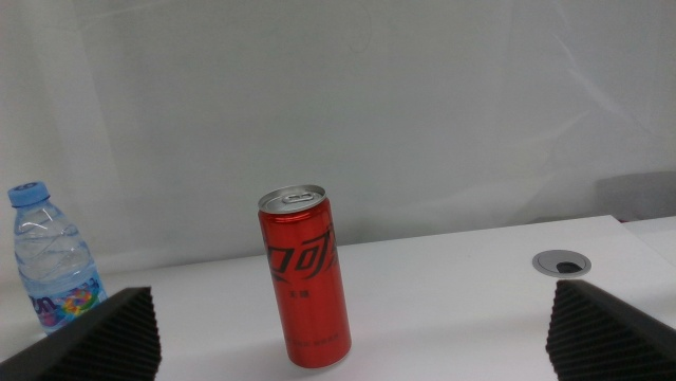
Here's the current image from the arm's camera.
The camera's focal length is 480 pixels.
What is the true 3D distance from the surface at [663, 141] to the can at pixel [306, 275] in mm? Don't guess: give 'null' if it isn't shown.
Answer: 533
